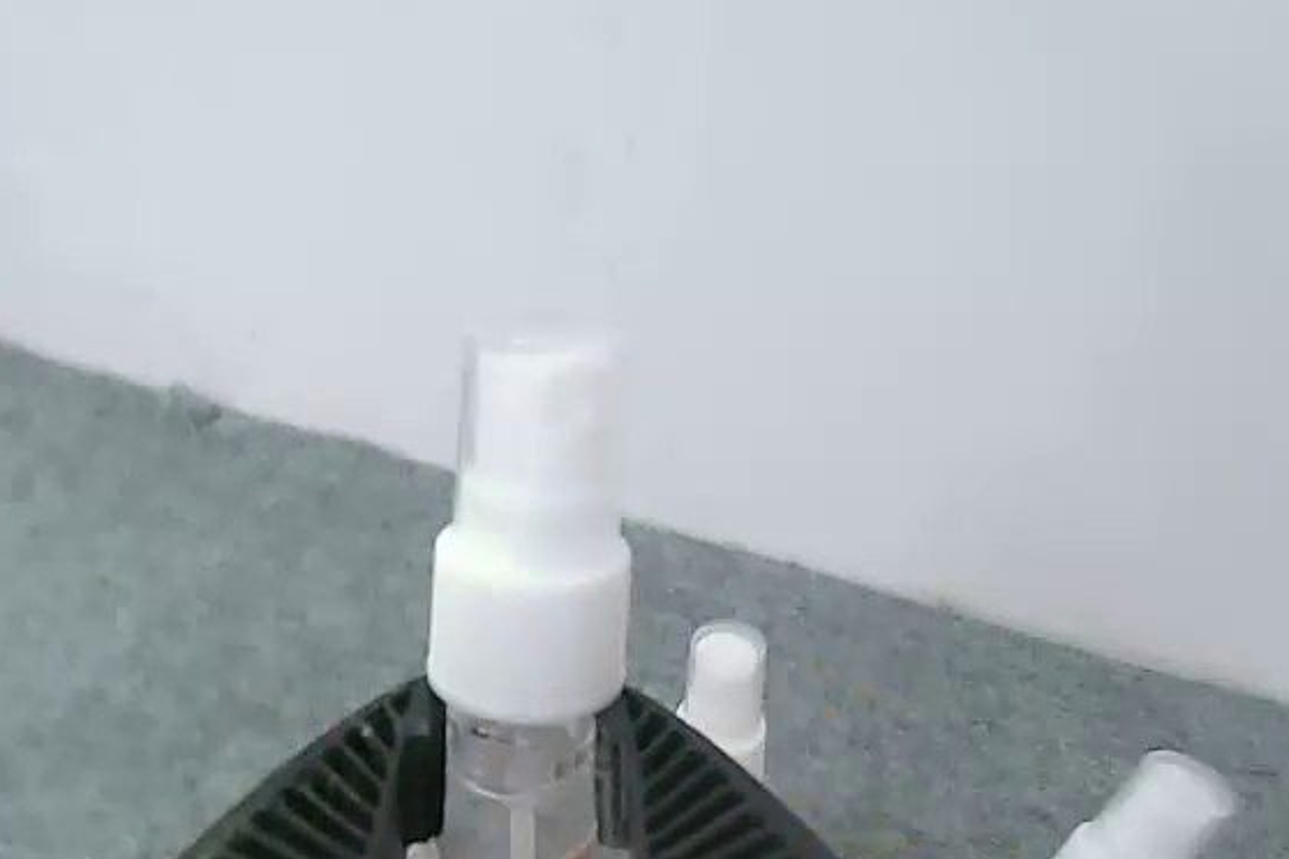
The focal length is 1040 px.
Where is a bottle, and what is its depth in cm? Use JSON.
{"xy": [721, 710], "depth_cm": 25.5}
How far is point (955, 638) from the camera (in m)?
0.448
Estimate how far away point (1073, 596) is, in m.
0.449
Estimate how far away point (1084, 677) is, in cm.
43.2
